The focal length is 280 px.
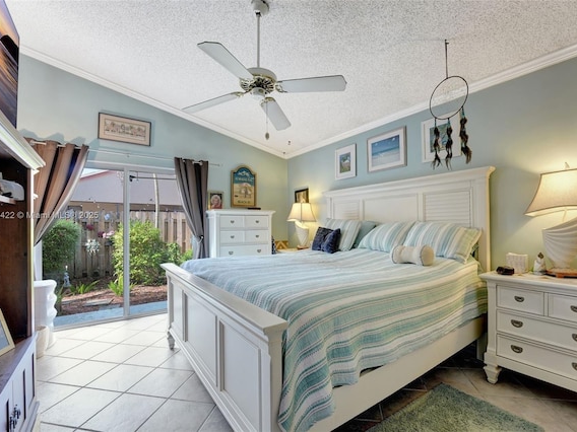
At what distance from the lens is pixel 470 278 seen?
2.23m

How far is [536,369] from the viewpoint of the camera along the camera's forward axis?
1869 millimetres

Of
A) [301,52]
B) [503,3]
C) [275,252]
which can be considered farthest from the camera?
[275,252]

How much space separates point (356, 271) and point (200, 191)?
2775 mm

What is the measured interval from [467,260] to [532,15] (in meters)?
1.78

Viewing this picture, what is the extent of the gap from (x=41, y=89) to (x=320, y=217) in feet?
12.2

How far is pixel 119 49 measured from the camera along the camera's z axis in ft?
9.22

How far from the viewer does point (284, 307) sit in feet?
4.28

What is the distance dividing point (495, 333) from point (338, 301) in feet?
5.03

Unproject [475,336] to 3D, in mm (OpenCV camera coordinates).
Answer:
(1514, 972, 2256)

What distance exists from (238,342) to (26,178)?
1.39 m

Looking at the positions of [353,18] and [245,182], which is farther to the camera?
[245,182]

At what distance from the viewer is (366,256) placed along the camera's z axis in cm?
269

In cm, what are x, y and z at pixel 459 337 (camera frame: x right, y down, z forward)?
(128, 91, 209)

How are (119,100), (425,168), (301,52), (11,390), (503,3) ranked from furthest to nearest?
(119,100), (425,168), (301,52), (503,3), (11,390)

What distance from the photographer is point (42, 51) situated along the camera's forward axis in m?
3.06

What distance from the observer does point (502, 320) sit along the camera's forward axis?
2.05 m

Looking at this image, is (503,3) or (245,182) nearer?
(503,3)

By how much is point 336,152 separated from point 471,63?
2024 mm

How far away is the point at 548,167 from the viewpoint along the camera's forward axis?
2.19m

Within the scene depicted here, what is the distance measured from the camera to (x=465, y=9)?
1.81 metres

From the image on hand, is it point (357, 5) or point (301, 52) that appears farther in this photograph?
point (301, 52)

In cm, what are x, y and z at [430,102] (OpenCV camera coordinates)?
(136, -109, 269)
